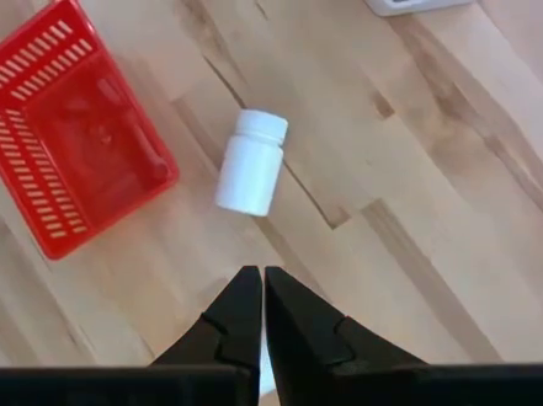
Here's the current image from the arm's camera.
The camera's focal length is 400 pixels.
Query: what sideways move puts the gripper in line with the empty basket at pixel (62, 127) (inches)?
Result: left: 6.1 in
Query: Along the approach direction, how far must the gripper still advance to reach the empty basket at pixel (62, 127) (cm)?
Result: 24.5 cm
